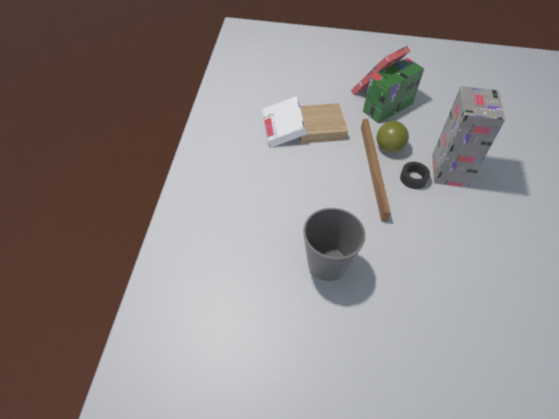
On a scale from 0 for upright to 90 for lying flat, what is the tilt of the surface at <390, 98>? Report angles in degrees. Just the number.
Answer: 0
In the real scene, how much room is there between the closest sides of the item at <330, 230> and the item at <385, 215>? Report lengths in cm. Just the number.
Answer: 8.7
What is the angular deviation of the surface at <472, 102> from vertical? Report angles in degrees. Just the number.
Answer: 90
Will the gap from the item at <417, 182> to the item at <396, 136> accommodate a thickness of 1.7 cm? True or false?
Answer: True.
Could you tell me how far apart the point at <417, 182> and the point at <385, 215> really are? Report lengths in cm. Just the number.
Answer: 9.4
